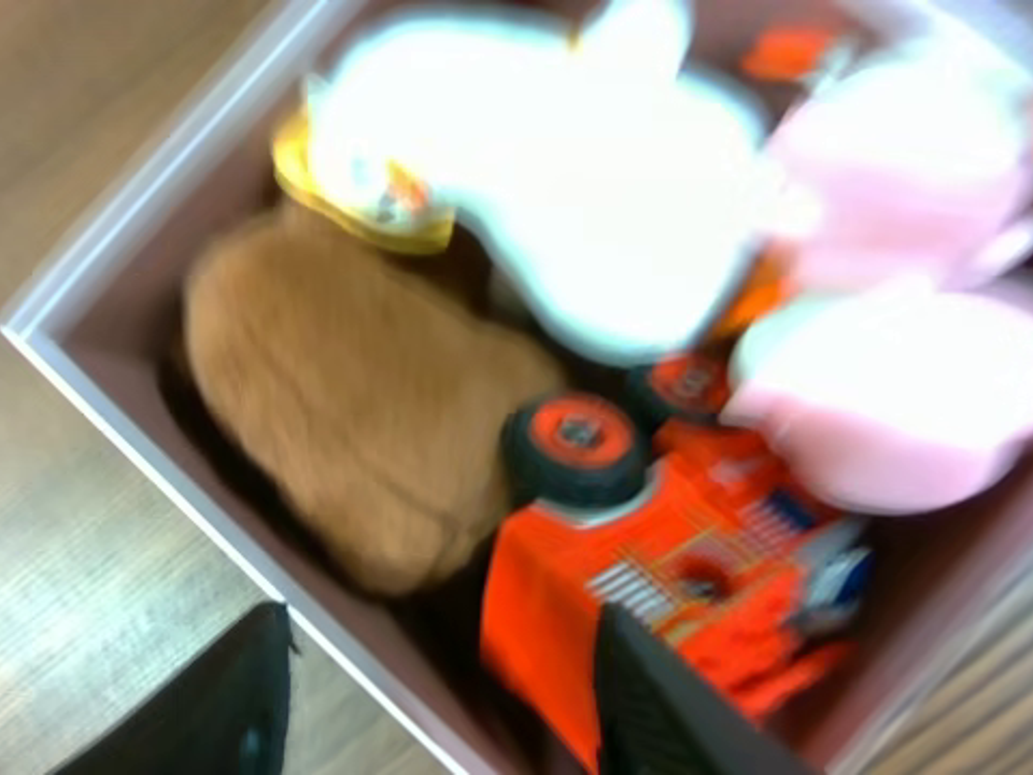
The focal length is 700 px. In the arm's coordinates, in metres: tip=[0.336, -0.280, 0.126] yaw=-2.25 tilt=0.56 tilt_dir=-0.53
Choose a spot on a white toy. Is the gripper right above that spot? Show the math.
White toy: pixel (496, 119)
Spot straight below the gripper: (470, 563)
Gap right in the image ≈ 0.006 m
Gap up in the image ≈ 0.104 m
Image right, in the arm's axes = (cos(yaw), sin(yaw)) = (cos(-2.25), sin(-2.25)) = (-0.628, -0.778)
Image up, in the arm's axes = (-sin(yaw), cos(yaw)) = (0.778, -0.628)
Move = gap right × image right + gap up × image up = 0.006 × (-0.628, -0.778) + 0.104 × (0.778, -0.628) = (0.077, -0.070) m
Goal = tip + move = (0.336, -0.280) + (0.077, -0.070) = (0.413, -0.350) m
Distance to move = √(0.077² + (-0.070)²) = 0.104 m
Lined up (within 0.02 m)? 0.104 ≥ 0.02, so no
